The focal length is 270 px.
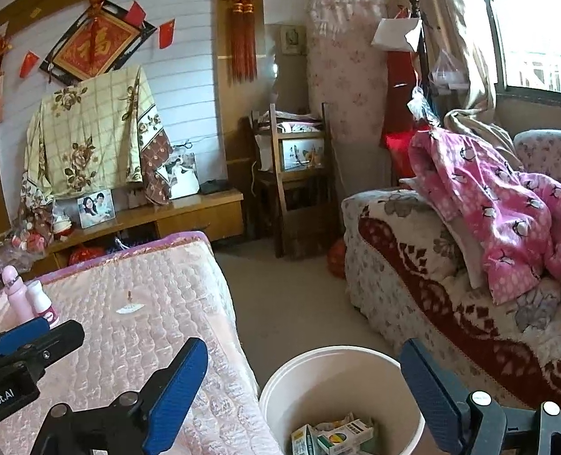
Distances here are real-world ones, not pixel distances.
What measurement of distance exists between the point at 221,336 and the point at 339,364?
0.752ft

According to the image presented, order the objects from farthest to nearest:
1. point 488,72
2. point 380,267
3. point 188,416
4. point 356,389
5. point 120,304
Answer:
point 488,72, point 380,267, point 120,304, point 356,389, point 188,416

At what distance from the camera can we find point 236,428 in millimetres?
247

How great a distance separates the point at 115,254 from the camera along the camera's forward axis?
2.716 feet

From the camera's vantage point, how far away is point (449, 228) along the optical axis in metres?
0.62

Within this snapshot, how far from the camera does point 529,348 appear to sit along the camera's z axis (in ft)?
1.05

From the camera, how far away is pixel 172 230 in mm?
1557

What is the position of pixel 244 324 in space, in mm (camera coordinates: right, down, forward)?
(-162, 415, 1135)

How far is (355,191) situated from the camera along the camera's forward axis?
1.69 meters

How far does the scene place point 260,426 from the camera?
0.25 metres

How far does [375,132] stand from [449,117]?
1.751 ft

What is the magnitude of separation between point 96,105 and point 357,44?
5.405 ft

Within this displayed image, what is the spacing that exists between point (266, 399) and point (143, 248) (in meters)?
0.67

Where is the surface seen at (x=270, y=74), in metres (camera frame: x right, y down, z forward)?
(-0.091, -1.141, 1.806)

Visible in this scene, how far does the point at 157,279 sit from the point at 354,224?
667mm

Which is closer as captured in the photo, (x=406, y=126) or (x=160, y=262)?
(x=160, y=262)

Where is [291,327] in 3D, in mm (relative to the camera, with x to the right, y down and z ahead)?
(42, 411, 1079)

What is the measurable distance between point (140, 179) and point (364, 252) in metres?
1.28

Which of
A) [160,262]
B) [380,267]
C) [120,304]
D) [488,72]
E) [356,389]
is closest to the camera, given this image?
[356,389]

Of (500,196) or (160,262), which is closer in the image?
(500,196)

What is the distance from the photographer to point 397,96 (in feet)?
4.22

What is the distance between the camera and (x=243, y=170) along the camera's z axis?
6.310 ft

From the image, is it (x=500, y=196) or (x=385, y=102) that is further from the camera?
(x=385, y=102)
